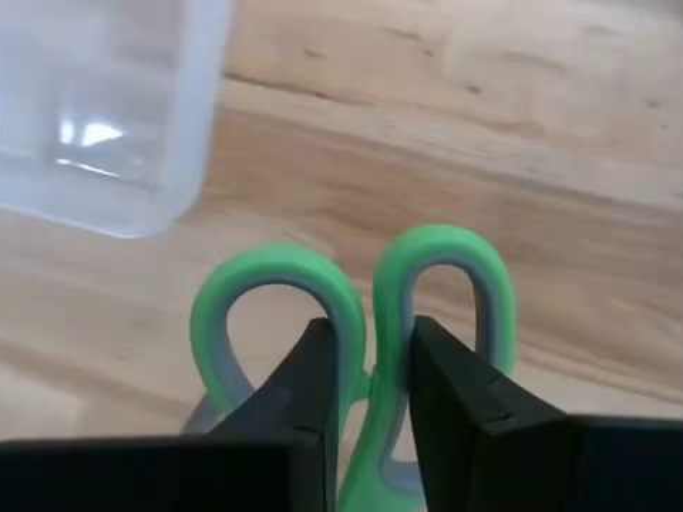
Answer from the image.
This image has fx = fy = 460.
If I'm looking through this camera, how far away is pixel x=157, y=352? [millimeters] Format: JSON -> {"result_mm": 178}
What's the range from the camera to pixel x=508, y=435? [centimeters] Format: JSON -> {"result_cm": 5.5}
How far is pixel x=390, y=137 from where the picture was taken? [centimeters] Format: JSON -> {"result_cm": 16.3}
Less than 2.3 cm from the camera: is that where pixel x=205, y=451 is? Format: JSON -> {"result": false}
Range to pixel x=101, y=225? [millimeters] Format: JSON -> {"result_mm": 173}
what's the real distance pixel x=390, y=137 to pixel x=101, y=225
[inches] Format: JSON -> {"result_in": 4.5}
